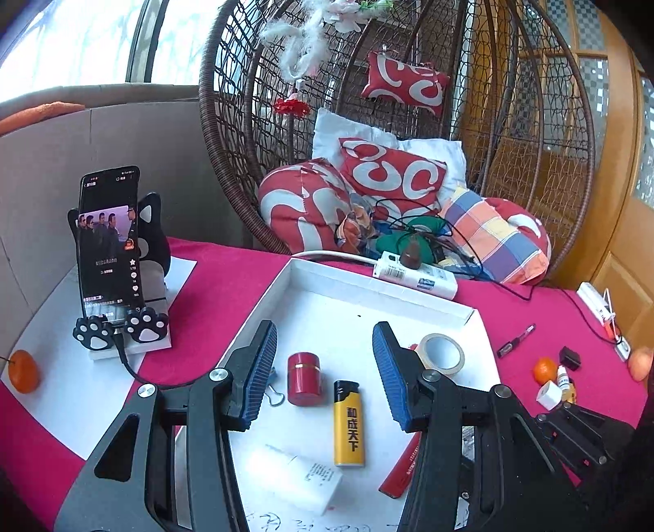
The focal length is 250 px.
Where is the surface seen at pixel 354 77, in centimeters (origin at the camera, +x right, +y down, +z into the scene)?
(11.2, -68.8, 72.0)

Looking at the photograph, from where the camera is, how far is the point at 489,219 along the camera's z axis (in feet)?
1.740

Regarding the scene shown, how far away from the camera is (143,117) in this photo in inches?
12.83

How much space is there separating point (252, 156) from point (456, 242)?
535 mm

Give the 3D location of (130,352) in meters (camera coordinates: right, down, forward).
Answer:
(-0.186, 0.081, 0.180)

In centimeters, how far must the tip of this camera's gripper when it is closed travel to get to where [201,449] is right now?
9.2

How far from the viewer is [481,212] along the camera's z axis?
55.9cm

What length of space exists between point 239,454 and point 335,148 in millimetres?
763

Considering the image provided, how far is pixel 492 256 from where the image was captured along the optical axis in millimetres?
485

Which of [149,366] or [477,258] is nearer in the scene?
[149,366]

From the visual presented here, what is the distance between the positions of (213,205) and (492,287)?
2.526ft

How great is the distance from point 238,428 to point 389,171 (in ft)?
2.537

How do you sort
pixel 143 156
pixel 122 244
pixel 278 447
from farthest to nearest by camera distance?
pixel 143 156 > pixel 122 244 > pixel 278 447

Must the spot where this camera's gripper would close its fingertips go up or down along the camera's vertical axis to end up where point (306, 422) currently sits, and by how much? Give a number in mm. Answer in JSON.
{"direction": "down", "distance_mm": 92}

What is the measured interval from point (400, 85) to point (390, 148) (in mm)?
243

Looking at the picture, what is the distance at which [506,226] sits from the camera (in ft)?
1.594

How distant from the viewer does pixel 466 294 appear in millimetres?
373

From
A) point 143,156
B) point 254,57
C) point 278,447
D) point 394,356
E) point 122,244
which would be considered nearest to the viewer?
point 394,356

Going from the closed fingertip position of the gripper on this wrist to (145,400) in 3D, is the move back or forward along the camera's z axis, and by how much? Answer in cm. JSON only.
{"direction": "back", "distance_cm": 7.4}

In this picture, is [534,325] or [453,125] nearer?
[534,325]

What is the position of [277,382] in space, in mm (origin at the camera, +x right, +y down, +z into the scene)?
(-42, 103, 207)

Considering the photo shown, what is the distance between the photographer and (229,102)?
1.245 ft

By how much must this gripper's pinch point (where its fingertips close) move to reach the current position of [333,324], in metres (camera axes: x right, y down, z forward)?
(0.011, 0.028, 0.148)

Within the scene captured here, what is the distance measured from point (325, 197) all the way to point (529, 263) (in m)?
0.450

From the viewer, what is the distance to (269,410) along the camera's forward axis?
7.16 inches

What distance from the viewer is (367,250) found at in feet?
1.601

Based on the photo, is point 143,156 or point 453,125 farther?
point 453,125
